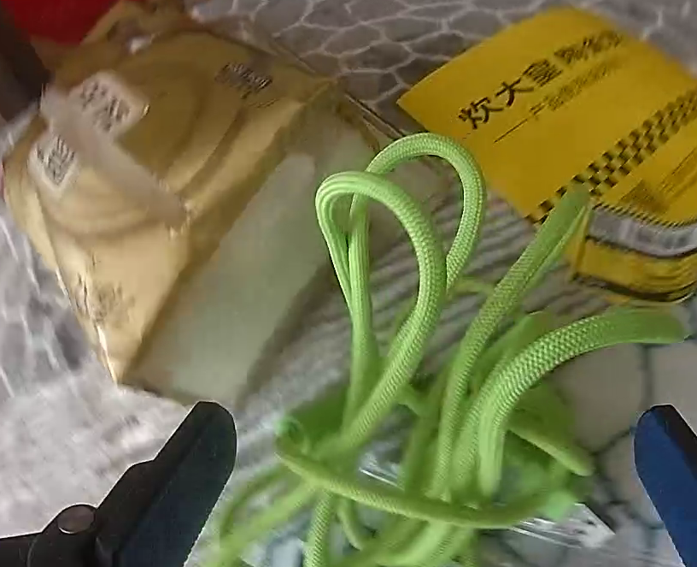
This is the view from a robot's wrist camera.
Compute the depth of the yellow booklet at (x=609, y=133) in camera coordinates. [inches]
It's 6.9 inches away.
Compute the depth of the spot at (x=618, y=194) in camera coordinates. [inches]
It's 6.4 inches away.
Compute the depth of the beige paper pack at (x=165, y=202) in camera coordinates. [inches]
It's 5.0 inches away.
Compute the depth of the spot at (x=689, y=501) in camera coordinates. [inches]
It's 2.8 inches away.
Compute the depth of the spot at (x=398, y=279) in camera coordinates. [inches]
It's 6.8 inches away.
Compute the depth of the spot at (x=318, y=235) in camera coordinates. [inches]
It's 6.1 inches away.
